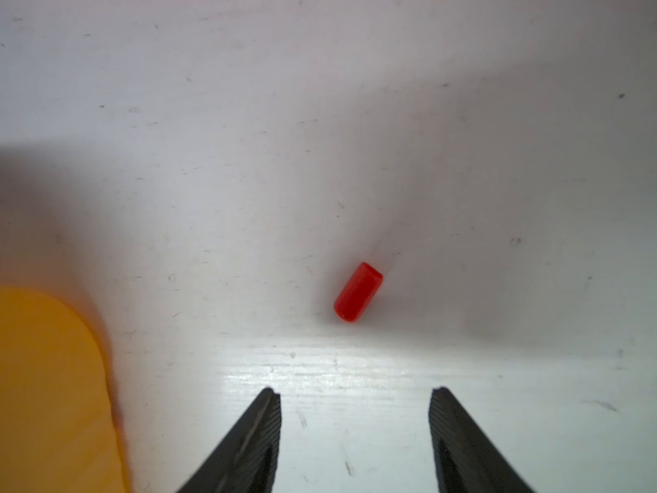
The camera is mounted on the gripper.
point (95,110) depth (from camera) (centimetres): 12.6
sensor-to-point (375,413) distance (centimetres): 12.4
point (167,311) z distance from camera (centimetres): 13.3
